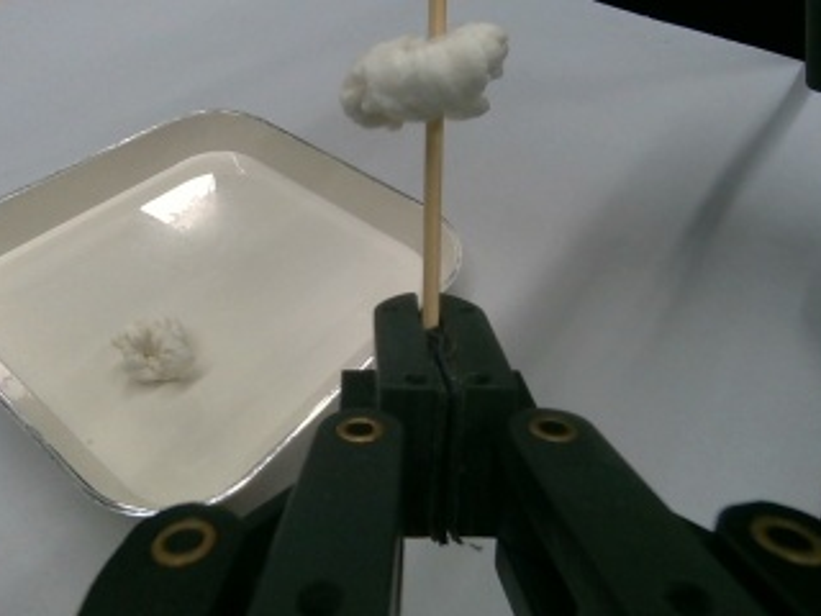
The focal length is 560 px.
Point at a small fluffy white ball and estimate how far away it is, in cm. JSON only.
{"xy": [152, 345], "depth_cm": 17.3}
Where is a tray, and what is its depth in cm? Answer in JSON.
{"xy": [209, 227], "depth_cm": 22.8}
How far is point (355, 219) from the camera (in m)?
0.24
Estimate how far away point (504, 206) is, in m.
0.25
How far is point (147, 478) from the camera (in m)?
0.16
